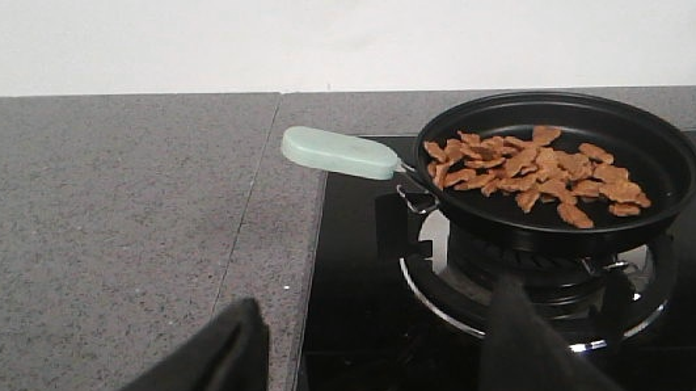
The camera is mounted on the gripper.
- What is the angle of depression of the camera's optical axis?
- 35°
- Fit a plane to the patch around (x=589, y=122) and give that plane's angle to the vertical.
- 24°
